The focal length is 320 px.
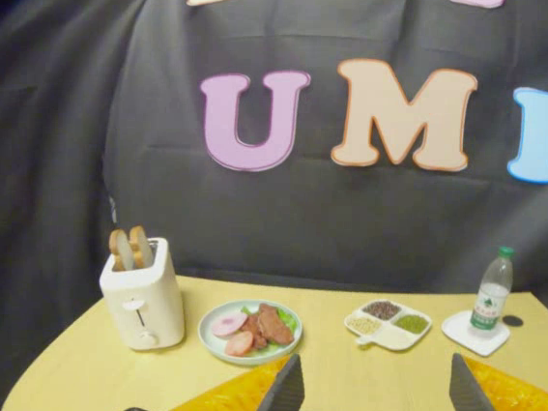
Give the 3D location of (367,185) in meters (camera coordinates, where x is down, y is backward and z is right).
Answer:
(-0.061, -0.772, 0.232)

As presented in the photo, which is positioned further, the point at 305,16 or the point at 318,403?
the point at 305,16

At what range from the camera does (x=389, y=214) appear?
0.772m

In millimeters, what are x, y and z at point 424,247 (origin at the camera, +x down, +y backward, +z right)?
(125, -765, 397)

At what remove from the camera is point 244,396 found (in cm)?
9.5

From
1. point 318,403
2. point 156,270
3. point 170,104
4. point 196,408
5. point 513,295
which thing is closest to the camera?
point 196,408

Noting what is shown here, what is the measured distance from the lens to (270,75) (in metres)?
0.781

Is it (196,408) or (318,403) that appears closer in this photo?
(196,408)

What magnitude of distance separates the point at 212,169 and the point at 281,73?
0.340 metres

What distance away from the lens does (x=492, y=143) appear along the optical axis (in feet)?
2.205

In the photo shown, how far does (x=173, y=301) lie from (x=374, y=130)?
0.633m

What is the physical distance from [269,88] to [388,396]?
81.8 cm

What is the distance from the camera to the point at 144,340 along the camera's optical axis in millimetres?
518

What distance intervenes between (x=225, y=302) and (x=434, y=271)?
56.4cm

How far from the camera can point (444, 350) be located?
1.549ft

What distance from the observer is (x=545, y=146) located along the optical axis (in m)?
0.626

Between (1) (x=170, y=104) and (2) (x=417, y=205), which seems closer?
(2) (x=417, y=205)

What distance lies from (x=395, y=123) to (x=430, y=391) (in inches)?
26.86

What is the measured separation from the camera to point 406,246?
2.546 ft

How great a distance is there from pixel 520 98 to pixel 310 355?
89.6 centimetres

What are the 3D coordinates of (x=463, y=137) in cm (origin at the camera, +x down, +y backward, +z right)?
(-21.6, -69.0, 46.4)

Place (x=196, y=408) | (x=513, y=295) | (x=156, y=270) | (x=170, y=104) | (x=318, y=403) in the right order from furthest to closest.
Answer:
(x=170, y=104) > (x=513, y=295) > (x=156, y=270) > (x=318, y=403) > (x=196, y=408)

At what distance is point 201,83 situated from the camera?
2.730 ft
